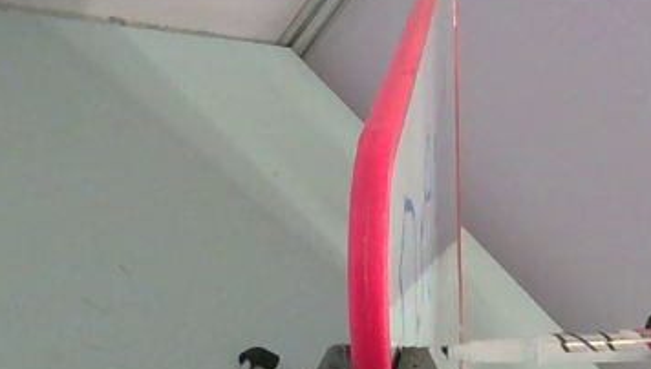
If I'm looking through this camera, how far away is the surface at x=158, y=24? Approximately 782 millimetres.
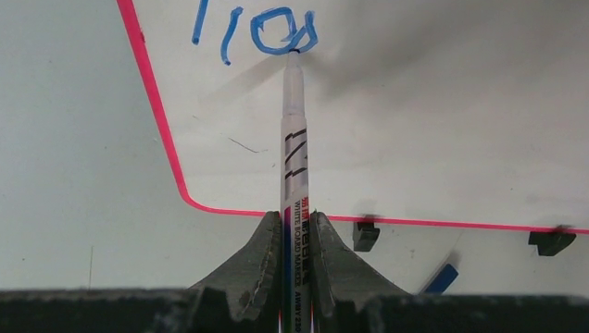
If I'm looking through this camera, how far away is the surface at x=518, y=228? Approximately 306 millimetres.
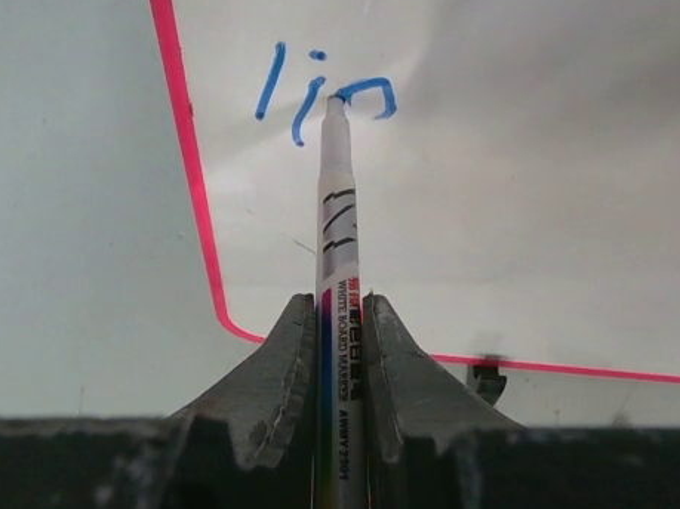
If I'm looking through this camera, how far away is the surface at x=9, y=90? Approximately 322 millimetres.
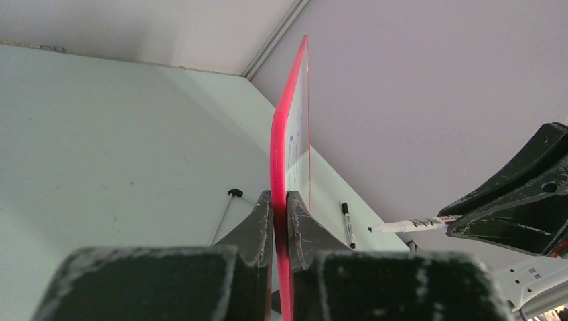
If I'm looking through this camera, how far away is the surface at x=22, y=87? Approximately 356 millimetres.
